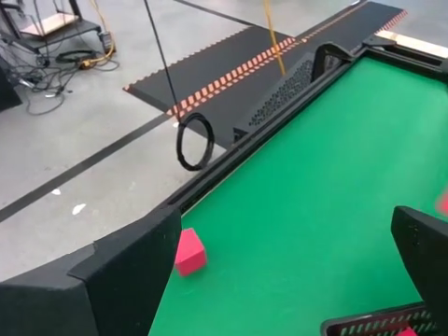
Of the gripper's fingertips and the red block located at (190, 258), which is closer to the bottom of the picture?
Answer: The red block located at (190, 258) is nearer the bottom of the picture than the gripper's fingertips.
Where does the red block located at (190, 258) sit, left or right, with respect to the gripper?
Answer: Hmm, left.
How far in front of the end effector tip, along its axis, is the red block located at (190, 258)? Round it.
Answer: Roughly 15 centimeters.
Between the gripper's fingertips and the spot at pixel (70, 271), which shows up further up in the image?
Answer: In the image, the gripper's fingertips appear further up.
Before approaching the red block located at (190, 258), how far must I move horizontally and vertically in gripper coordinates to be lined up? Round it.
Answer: Go 8 centimeters left and 13 centimeters down.
